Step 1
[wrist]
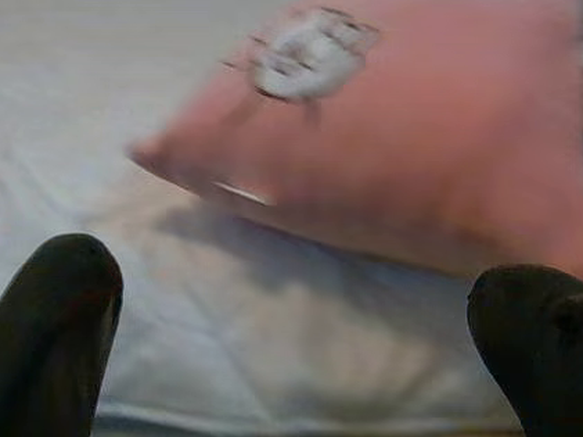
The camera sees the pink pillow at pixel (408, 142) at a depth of 28.4 centimeters.
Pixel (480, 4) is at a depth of 35.2 centimeters.
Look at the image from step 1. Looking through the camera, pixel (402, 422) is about 33.0 centimeters away.
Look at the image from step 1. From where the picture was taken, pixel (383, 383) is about 32.5 centimeters away.
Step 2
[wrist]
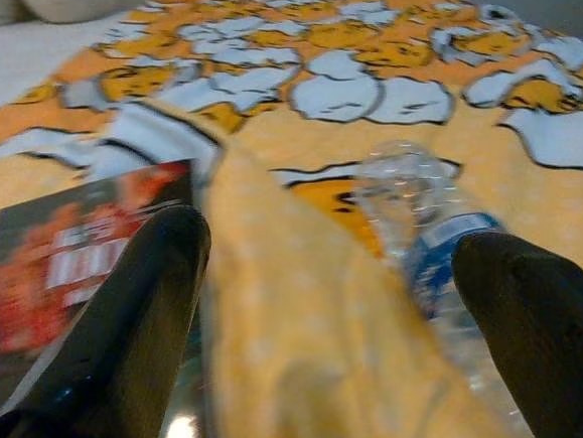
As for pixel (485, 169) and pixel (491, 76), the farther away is pixel (491, 76).
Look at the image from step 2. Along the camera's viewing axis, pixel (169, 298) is 7.5 centimeters out.
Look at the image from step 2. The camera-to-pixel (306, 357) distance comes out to 17.6 centimeters.
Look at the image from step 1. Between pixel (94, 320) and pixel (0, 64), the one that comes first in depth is pixel (94, 320).
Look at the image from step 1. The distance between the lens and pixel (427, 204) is 28.0 centimeters.
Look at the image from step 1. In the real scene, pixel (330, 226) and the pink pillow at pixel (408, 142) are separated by 6.2 centimeters, point to point.
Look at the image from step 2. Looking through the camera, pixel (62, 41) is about 81.9 centimeters away.
